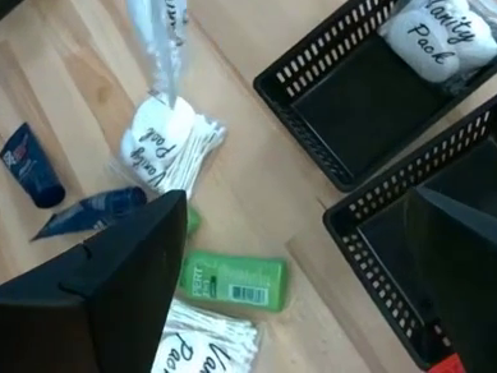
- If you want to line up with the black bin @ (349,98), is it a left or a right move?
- right
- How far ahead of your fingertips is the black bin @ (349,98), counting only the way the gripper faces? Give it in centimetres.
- ~24.4 cm
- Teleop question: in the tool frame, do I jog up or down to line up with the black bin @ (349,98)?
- down
